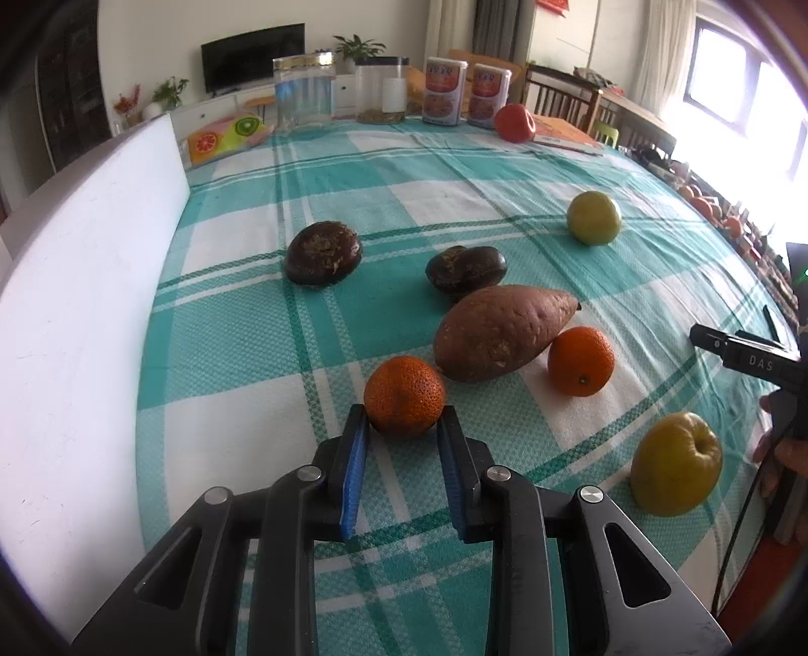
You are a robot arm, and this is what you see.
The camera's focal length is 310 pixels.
Input: If the camera's axes are x right, y up, z backward, what are the coordinates of the rough orange tangerine relative to the camera, in millimeters?
Output: (1, -21, -104)
Input: What are the coordinates, in millimeters, of the green citrus in a camera-centered frame with axes x right, y up, z backward?
Output: (157, 94, -204)
Input: Give me the signed offset of the sweet potato from the camera along each of the axes x right, y up, z backward, in millimeters.
Output: (39, -1, -119)
Input: Hey, could you tell me where the red apple sits relative to the gripper camera? Give me x, y, z in millimeters, with the axes defined as x right, y up, z backward.
Output: (171, 317, -366)
